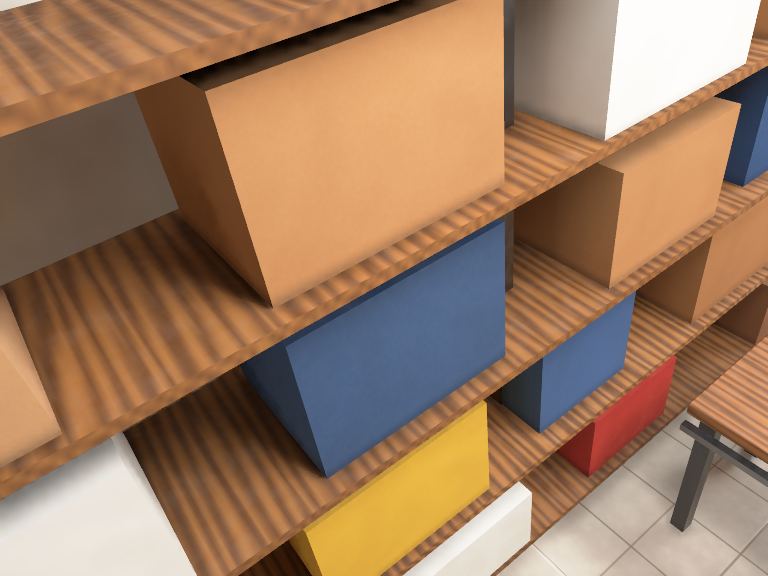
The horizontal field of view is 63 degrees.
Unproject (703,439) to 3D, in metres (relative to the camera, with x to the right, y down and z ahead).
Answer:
(1.130, 0.536, 2.209)

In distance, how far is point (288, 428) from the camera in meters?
1.620

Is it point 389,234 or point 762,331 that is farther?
point 762,331

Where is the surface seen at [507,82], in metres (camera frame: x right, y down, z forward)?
(0.305, -0.508, 1.543)

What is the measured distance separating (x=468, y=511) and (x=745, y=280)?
62.49 inches

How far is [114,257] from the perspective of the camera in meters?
1.375

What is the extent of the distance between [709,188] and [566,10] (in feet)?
3.021

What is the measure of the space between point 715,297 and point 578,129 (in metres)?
1.334

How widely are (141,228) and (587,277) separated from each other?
131.2cm

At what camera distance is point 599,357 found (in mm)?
2165

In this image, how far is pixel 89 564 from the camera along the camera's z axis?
1.134 meters

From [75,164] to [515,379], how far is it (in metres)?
1.471

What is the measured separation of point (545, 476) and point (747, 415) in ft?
2.645

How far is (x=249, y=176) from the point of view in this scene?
101.0 centimetres

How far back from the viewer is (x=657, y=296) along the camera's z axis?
253.9cm

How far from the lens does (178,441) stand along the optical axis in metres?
1.660

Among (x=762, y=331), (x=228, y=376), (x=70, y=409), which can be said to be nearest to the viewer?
(x=70, y=409)

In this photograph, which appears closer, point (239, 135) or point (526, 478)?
point (239, 135)

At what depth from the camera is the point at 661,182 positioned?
1.804 meters

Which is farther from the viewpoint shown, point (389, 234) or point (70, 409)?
point (389, 234)

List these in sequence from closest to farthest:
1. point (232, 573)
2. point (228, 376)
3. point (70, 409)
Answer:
point (70, 409) < point (232, 573) < point (228, 376)

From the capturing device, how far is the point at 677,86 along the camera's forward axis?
158.6 centimetres

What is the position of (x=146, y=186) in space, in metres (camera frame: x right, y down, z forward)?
(-0.633, -0.271, 1.665)
